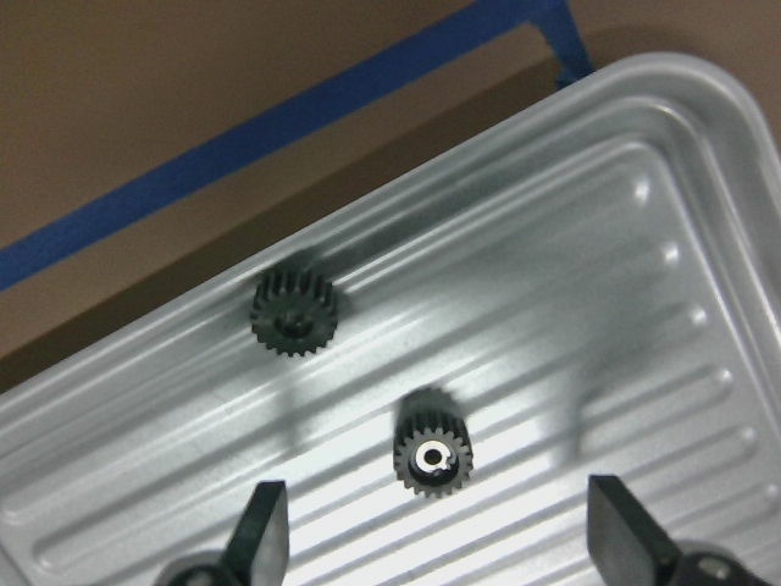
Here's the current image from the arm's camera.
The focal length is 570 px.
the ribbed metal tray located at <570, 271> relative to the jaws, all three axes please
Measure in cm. 3.7 right, 6.4 up, 0.2 forward
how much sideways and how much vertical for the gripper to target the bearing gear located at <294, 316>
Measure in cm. 3.7 left, 5.2 up
